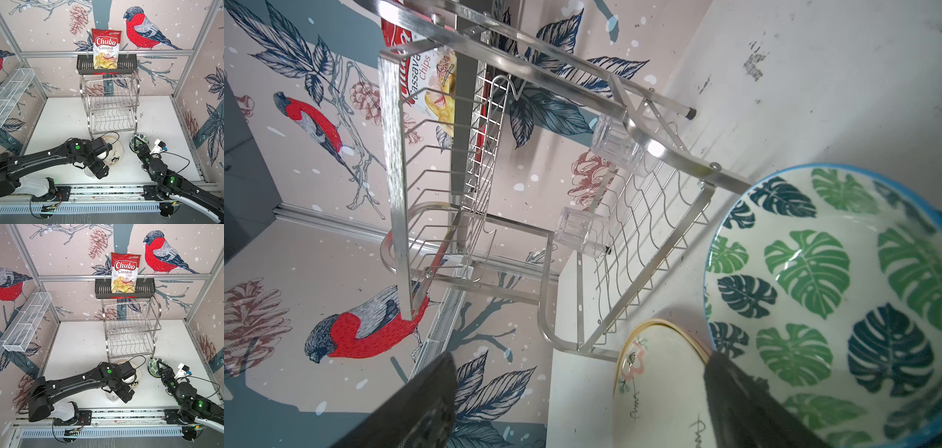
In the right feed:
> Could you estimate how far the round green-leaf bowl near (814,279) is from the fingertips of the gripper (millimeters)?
Approx. 156 mm.
